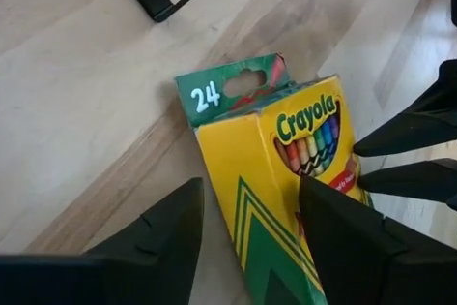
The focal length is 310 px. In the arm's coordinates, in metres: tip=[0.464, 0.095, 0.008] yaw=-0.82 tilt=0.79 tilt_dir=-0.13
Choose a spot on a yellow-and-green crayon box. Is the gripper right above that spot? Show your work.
Yellow-and-green crayon box: at (274, 135)
Where the gripper would land: (253, 188)
Gap right in the picture ~ -0.002 m
Gap up in the picture ~ 0.017 m
Picture right, in the arm's axes = (cos(yaw), sin(yaw)) = (cos(-0.82), sin(-0.82)) = (0.682, -0.731)
Picture up, in the arm's axes = (-sin(yaw), cos(yaw)) = (0.731, 0.682)
Move = gap right * picture right + gap up * picture up = -0.002 * (0.682, -0.731) + 0.017 * (0.731, 0.682) = (0.011, 0.013) m
Goal = tip + move = (0.464, 0.095) + (0.011, 0.013) = (0.475, 0.108) m
Length of the move = sqrt(0.011**2 + 0.013**2) = 0.017 m
Lined up (within 0.02 m)? 0.017 < 0.02, so yes
